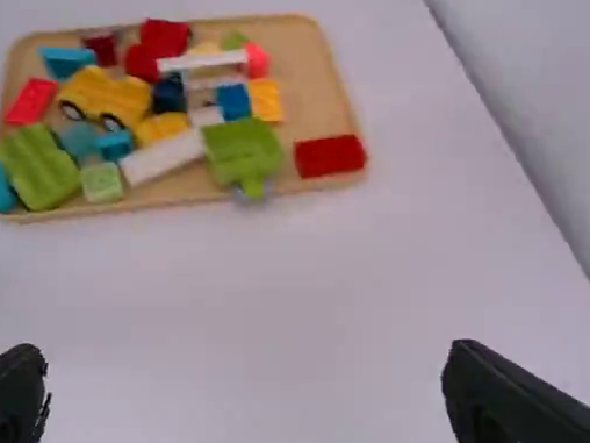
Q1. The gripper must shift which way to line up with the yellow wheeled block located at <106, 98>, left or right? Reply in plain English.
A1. Horizontally, the yellow wheeled block located at <106, 98> is offset from the gripper to the left.

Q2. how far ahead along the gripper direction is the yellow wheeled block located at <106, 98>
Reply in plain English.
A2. To be level with the yellow wheeled block located at <106, 98>, the gripper must still advance 41.1 cm.

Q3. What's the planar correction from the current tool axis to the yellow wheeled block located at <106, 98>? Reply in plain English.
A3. Aligning the claw with the yellow wheeled block located at <106, 98> in the gripper's frame takes 14.9 cm left and 4.0 cm down.

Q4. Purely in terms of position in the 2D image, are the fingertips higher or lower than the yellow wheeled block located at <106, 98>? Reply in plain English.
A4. The fingertips are lower in the 2D image.

